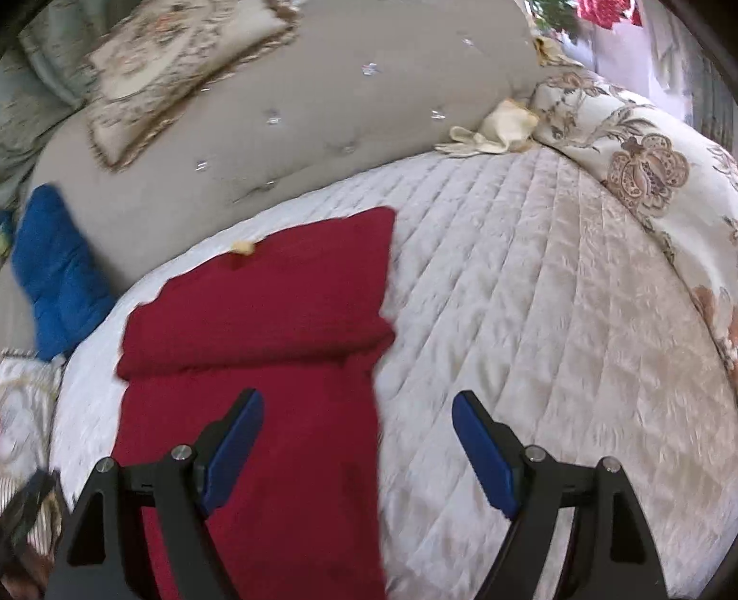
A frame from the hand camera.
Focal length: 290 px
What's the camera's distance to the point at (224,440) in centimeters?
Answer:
7.2
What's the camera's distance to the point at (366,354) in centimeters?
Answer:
20.4
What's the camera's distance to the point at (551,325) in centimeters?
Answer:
18.3
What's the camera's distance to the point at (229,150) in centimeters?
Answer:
39.9
